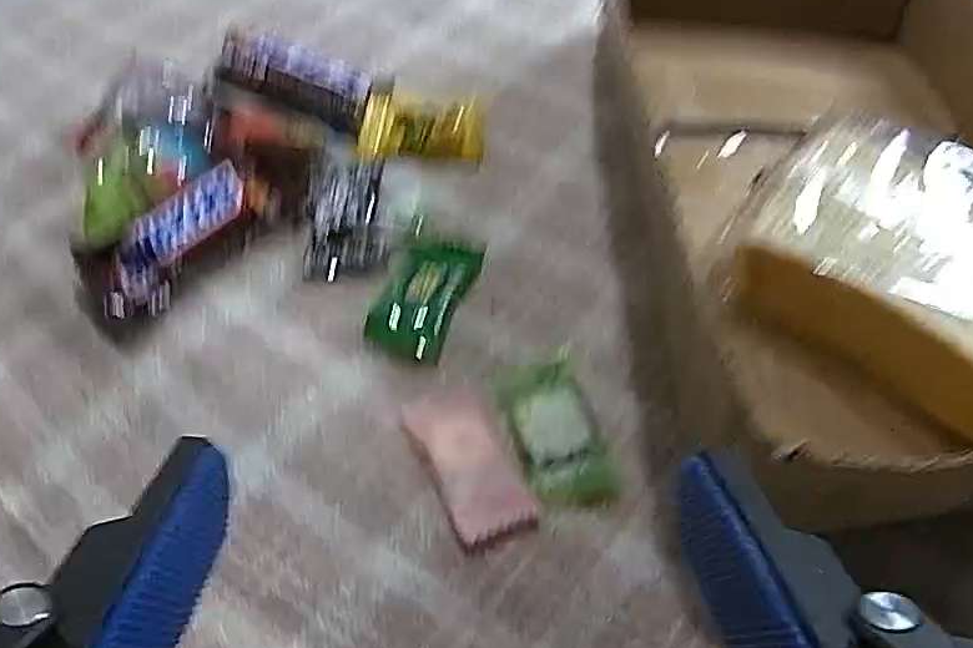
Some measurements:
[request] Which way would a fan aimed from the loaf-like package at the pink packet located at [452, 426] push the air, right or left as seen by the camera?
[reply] left
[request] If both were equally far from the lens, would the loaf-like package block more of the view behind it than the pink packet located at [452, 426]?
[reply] yes
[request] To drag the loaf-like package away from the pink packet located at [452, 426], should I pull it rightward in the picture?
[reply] yes
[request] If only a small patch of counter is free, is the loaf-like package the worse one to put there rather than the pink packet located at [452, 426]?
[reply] yes
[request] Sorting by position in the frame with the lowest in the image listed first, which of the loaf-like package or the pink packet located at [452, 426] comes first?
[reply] the pink packet
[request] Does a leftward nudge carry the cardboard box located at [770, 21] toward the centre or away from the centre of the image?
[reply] toward the centre
